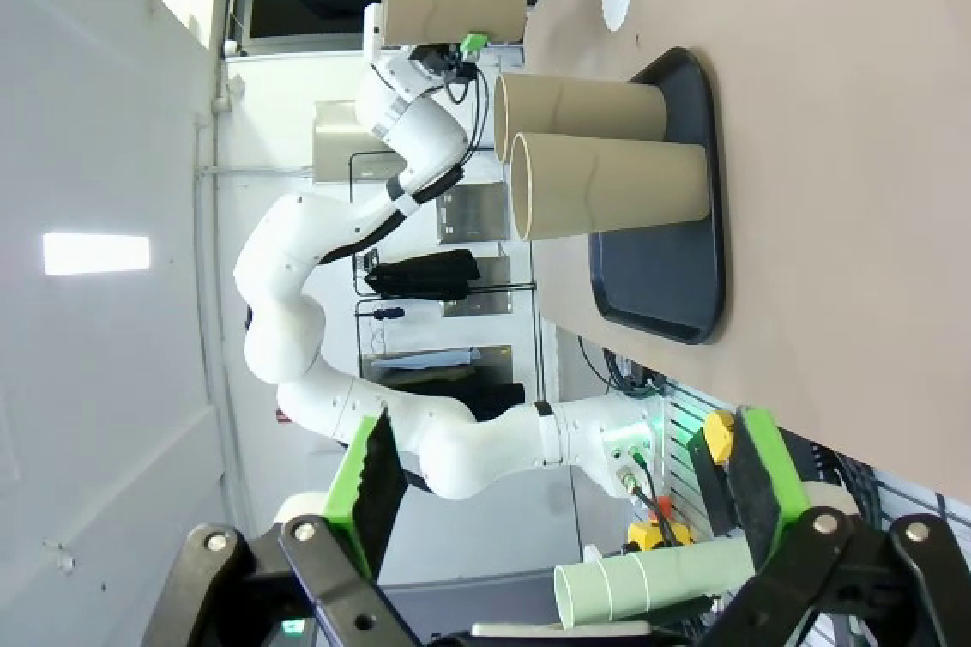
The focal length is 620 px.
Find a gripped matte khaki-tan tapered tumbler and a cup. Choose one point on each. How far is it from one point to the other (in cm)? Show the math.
Gripped matte khaki-tan tapered tumbler: pixel (573, 184), depth ~ 45.6 cm
Cup: pixel (424, 7), depth ~ 64.3 cm
Offset across the image ~ 27.3 cm
Depth offset = 64.3 - 45.6 = 18.7 cm
Straight-line distance = sqrt(offset across the image**2 + depth offset**2) = sqrt(27.3**2 + 18.7**2) = 33.1 cm
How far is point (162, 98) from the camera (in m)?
2.960
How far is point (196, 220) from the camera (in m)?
3.605
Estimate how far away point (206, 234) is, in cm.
369.6
